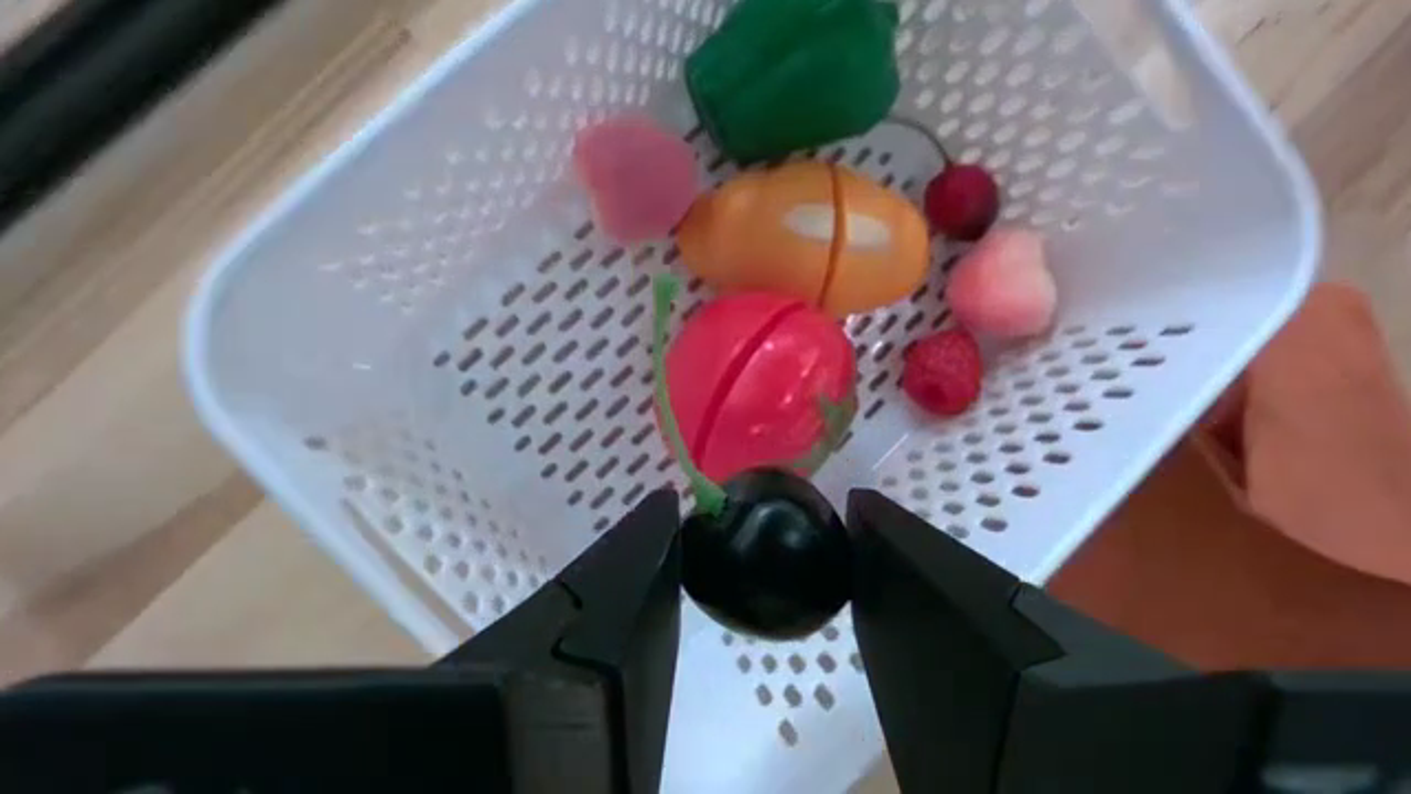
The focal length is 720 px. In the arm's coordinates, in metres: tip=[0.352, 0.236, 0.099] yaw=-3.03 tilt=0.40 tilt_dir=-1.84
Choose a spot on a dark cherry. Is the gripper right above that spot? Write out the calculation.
Dark cherry: pixel (766, 552)
Spot straight below the gripper: (775, 528)
Gap right in the picture ≈ -0.004 m
Gap up in the picture ≈ -0.002 m
Picture right, in the arm's axes = (cos(yaw), sin(yaw)) = (cos(-3.03), sin(-3.03)) = (-0.994, -0.111)
Picture up, in the arm's axes = (-sin(yaw), cos(yaw)) = (0.111, -0.994)
Move = gap right × picture right + gap up × picture up = -0.004 × (-0.994, -0.111) + (-0.002) × (0.111, -0.994) = (0.004, 0.002) m
Goal = tip + move = (0.352, 0.236) + (0.004, 0.002) = (0.356, 0.238) m
Length of the move = √(0.004² + 0.002²) = 0.004 m
Lined up (within 0.02 m)? 0.004 < 0.02, so yes
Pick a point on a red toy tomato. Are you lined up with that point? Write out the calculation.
Red toy tomato: pixel (761, 367)
Spot straight below the gripper: (775, 528)
Gap right in the picture ≈ 0.010 m
Gap up in the picture ≈ 0.028 m
Picture right, in the arm's axes = (cos(yaw), sin(yaw)) = (cos(-3.03), sin(-3.03)) = (-0.994, -0.111)
Picture up, in the arm's axes = (-sin(yaw), cos(yaw)) = (0.111, -0.994)
Move = gap right × picture right + gap up × picture up = 0.010 × (-0.994, -0.111) + 0.028 × (0.111, -0.994) = (-0.007, -0.029) m
Goal = tip + move = (0.352, 0.236) + (-0.007, -0.029) = (0.345, 0.207) m
Length of the move = √((-0.007)² + (-0.029)²) = 0.030 m
Lined up (within 0.02 m)? 0.030 ≥ 0.02, so no
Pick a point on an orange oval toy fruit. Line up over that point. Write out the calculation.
Orange oval toy fruit: pixel (801, 232)
Spot straight below the gripper: (775, 528)
Gap right in the picture ≈ 0.024 m
Gap up in the picture ≈ 0.063 m
Picture right, in the arm's axes = (cos(yaw), sin(yaw)) = (cos(-3.03), sin(-3.03)) = (-0.994, -0.111)
Picture up, in the arm's axes = (-sin(yaw), cos(yaw)) = (0.111, -0.994)
Move = gap right × picture right + gap up × picture up = 0.024 × (-0.994, -0.111) + 0.063 × (0.111, -0.994) = (-0.017, -0.065) m
Goal = tip + move = (0.352, 0.236) + (-0.017, -0.065) = (0.335, 0.171) m
Length of the move = √((-0.017)² + (-0.065)²) = 0.067 m
Lined up before the move (within 0.02 m)? 0.067 ≥ 0.02, so no
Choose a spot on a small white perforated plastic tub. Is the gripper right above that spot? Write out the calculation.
Small white perforated plastic tub: pixel (419, 362)
Spot straight below the gripper: (775, 528)
Gap right in the picture ≈ -0.077 m
Gap up in the picture ≈ 0.033 m
Picture right, in the arm's axes = (cos(yaw), sin(yaw)) = (cos(-3.03), sin(-3.03)) = (-0.994, -0.111)
Picture up, in the arm's axes = (-sin(yaw), cos(yaw)) = (0.111, -0.994)
Move = gap right × picture right + gap up × picture up = -0.077 × (-0.994, -0.111) + 0.033 × (0.111, -0.994) = (0.080, -0.024) m
Goal = tip + move = (0.352, 0.236) + (0.080, -0.024) = (0.432, 0.212) m
Length of the move = √(0.080² + (-0.024)²) = 0.084 m
Lined up (within 0.02 m)? 0.084 ≥ 0.02, so no
